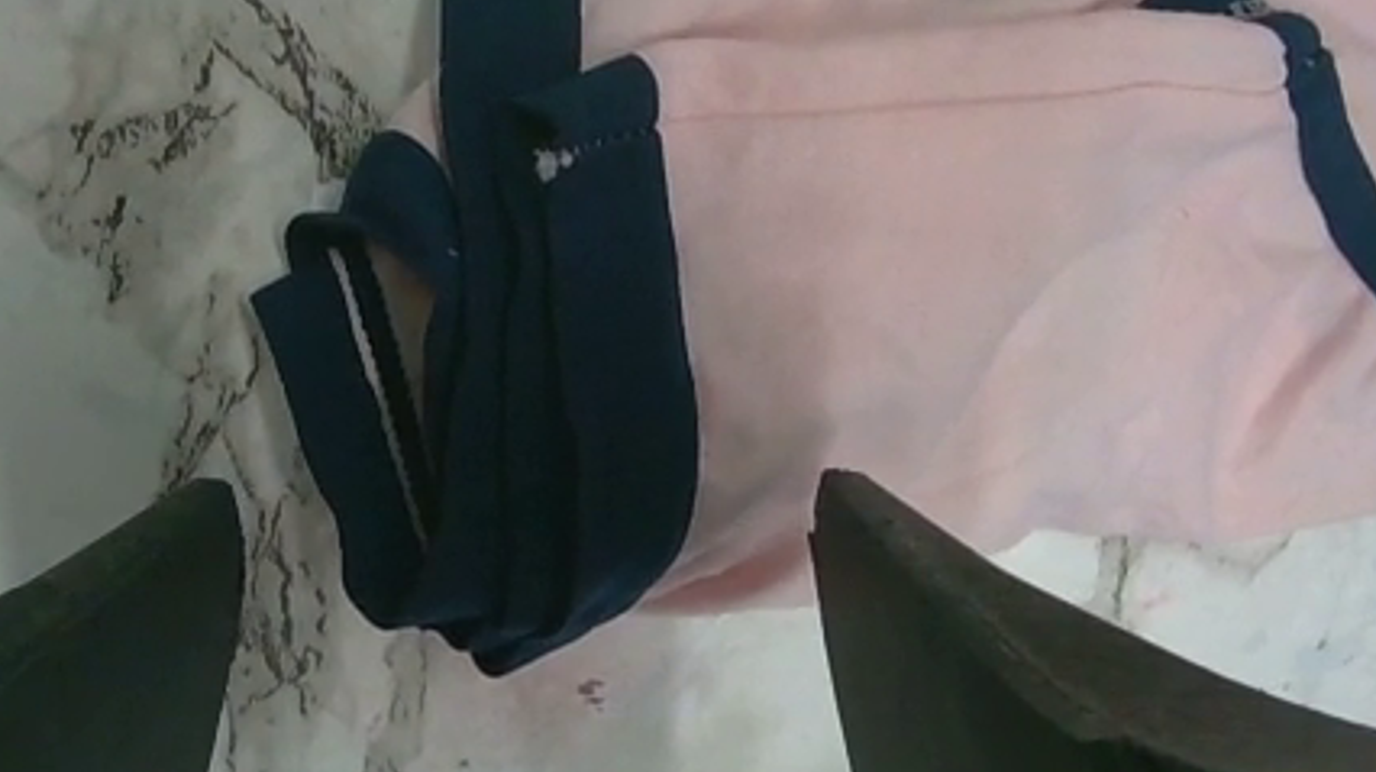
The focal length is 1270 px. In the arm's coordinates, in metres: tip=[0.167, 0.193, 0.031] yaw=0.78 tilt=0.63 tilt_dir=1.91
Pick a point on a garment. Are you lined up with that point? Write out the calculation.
Garment: pixel (1180, 224)
Going straight down, the gripper lands at: (522, 503)
Gap right in the picture ≈ 0.093 m
Gap up in the picture ≈ 0.026 m
Picture right, in the arm's axes = (cos(yaw), sin(yaw)) = (cos(0.78), sin(0.78)) = (0.711, 0.703)
Picture up, in the arm's axes = (-sin(yaw), cos(yaw)) = (-0.703, 0.711)
Move = gap right × picture right + gap up × picture up = 0.093 × (0.711, 0.703) + 0.026 × (-0.703, 0.711) = (0.048, 0.084) m
Target = tip + move = (0.167, 0.193) + (0.048, 0.084) = (0.215, 0.277) m
Distance to move = √(0.048² + 0.084²) = 0.097 m
Lined up (within 0.02 m)? 0.097 ≥ 0.02, so no
